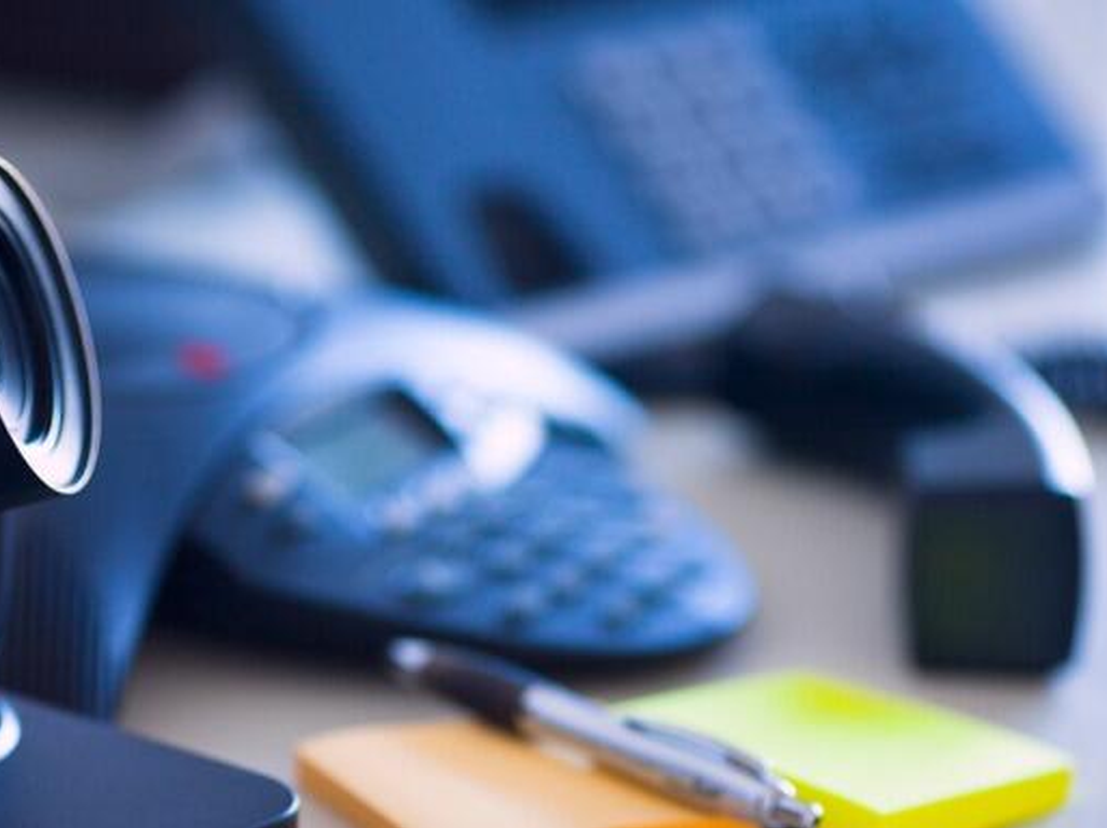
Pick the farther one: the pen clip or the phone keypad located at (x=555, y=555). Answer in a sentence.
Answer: Of the pen clip and the phone keypad located at (x=555, y=555), the one sitting further away is the phone keypad.
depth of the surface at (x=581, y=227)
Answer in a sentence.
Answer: The range from the camera to the surface at (x=581, y=227) is 48.8 inches.
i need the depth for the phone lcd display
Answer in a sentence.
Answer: Relative to the camera, the phone lcd display sits at a depth of 36.8 inches.
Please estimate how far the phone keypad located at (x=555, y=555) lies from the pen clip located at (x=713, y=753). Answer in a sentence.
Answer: The actual distance between the phone keypad located at (x=555, y=555) and the pen clip located at (x=713, y=753) is close to 6.0 inches.
